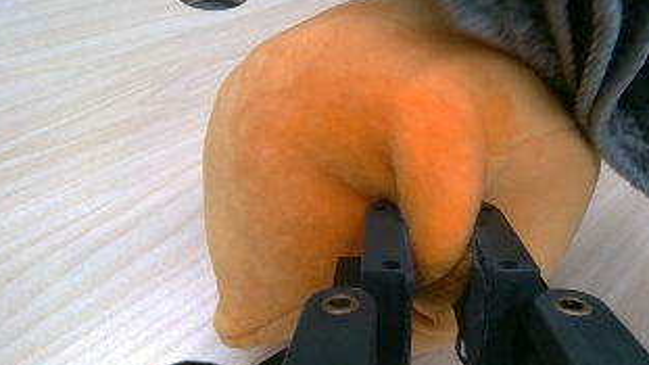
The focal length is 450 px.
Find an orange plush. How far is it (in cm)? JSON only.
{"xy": [376, 109], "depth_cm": 10.7}
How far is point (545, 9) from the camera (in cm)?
10.3
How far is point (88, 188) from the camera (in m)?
0.208
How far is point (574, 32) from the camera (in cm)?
10.4
